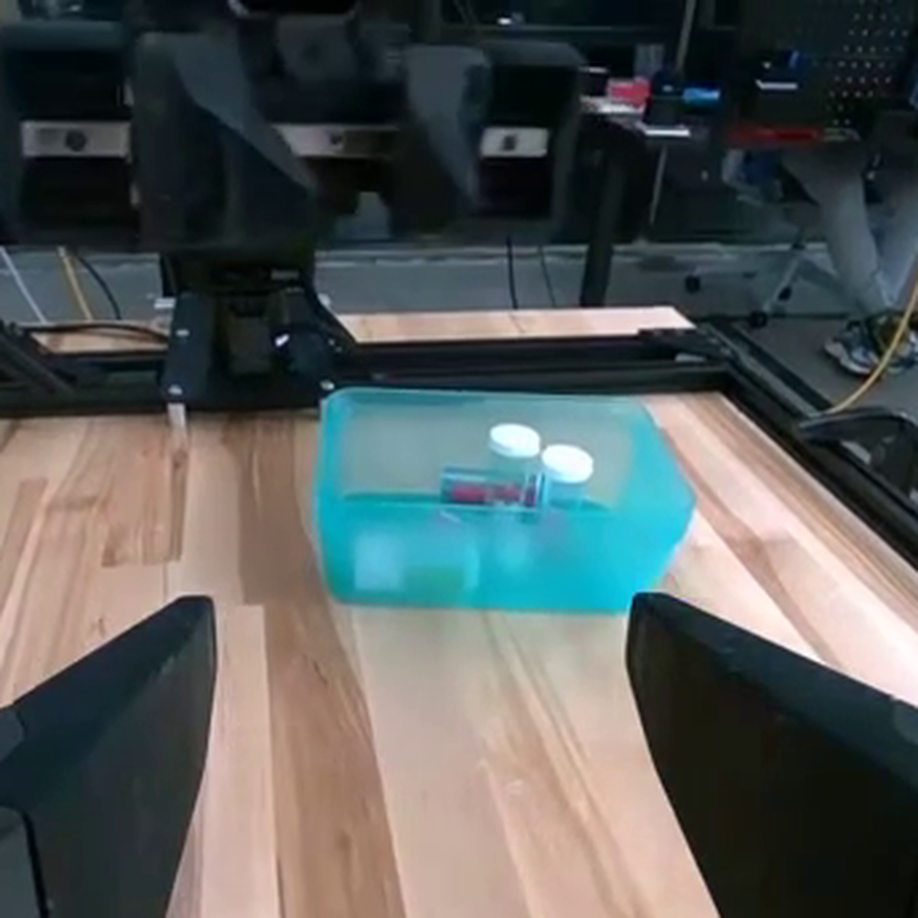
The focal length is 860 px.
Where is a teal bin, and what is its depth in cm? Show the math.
Pixel: (567, 551)
Endpoints: (315, 494), (691, 509)
Span in the image = √((691 − 315)² + (509 − 494)²) = 376 px
Physical span ≈ 17.6 cm
Distance = focal length × physical span ÷ span in the image = 860 × 17.6 ÷ 376 = 40.3 cm
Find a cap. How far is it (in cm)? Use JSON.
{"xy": [567, 463], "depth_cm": 43.8}
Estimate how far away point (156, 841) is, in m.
0.082
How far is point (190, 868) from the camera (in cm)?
30.6
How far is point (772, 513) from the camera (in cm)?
51.3
